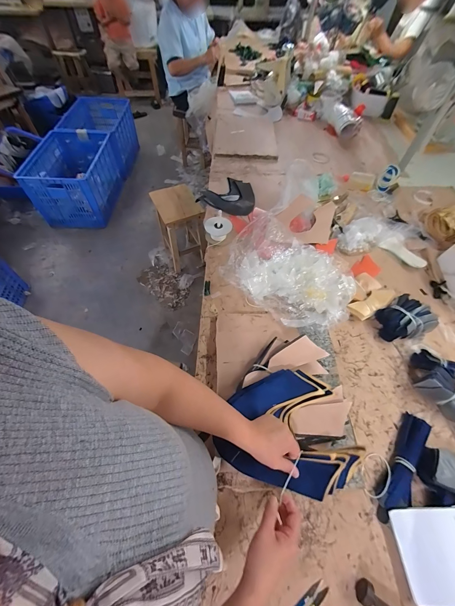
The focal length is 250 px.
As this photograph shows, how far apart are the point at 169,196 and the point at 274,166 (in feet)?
2.088

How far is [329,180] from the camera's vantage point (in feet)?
3.335

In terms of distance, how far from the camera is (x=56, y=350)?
0.205 m

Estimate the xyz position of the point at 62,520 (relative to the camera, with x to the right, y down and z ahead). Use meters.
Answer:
(-0.107, 0.141, 0.164)

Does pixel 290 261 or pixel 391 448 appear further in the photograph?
pixel 290 261

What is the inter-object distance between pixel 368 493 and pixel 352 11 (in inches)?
90.89

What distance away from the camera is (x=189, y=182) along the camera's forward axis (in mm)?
2170

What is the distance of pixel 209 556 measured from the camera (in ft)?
0.752

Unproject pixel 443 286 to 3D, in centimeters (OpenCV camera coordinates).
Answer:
(65.4, -4.9, 76.8)

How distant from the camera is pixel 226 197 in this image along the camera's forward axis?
0.985 meters

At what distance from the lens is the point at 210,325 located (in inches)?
28.05

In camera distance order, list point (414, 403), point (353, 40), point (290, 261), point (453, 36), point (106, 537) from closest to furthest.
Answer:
point (106, 537) → point (414, 403) → point (290, 261) → point (453, 36) → point (353, 40)

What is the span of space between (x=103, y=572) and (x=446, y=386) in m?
0.692

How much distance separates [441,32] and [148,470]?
1923 millimetres

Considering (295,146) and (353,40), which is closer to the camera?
(295,146)

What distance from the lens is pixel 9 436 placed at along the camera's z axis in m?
0.161

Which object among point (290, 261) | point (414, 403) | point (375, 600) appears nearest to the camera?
point (375, 600)

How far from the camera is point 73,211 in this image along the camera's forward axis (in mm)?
1777

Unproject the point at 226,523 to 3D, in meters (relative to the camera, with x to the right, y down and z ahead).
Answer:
(-0.001, 0.421, 0.483)

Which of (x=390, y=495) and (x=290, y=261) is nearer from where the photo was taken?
(x=390, y=495)

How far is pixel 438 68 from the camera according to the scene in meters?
0.789

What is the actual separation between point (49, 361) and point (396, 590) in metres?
0.669

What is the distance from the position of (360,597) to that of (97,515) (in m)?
0.518
